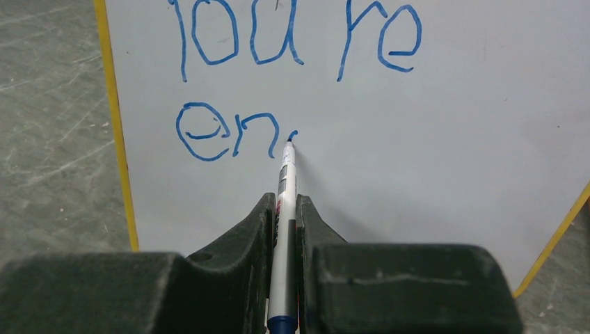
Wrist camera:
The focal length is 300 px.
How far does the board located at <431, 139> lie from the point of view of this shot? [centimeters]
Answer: 20.1 cm.
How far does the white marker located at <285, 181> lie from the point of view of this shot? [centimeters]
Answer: 16.2 cm.
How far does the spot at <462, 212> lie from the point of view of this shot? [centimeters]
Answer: 22.6 cm.
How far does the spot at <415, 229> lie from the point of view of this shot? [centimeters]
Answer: 23.6 cm.
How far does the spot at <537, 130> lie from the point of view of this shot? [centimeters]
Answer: 19.5 cm.
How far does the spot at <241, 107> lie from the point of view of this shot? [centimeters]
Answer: 19.8 cm.
